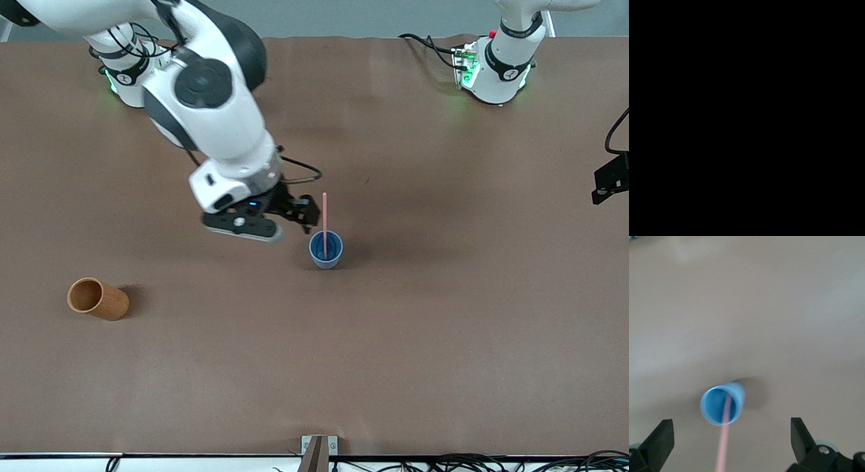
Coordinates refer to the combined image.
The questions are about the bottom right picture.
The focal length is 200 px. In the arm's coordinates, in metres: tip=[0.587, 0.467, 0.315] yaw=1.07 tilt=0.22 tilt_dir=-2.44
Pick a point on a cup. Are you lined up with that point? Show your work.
Cup: at (718, 400)
Going straight down, the gripper lands at: (768, 369)
Offset right in the picture ~ -0.112 m
Offset up in the picture ~ -0.068 m
Picture right, in the arm's axes = (cos(yaw), sin(yaw)) = (cos(1.07), sin(1.07)) = (0.480, 0.877)
Picture up, in the arm's axes = (-sin(yaw), cos(yaw)) = (-0.877, 0.480)
Move = offset right * picture right + offset up * picture up = -0.112 * (0.480, 0.877) + (-0.068) * (-0.877, 0.480) = (0.006, -0.131) m
Target = tip + move = (0.587, 0.467) + (0.006, -0.131) = (0.593, 0.336) m
Distance to move = sqrt(0.006**2 + (-0.131)**2) = 0.131 m
Lined up (within 0.02 m)? 0.131 >= 0.02, so no
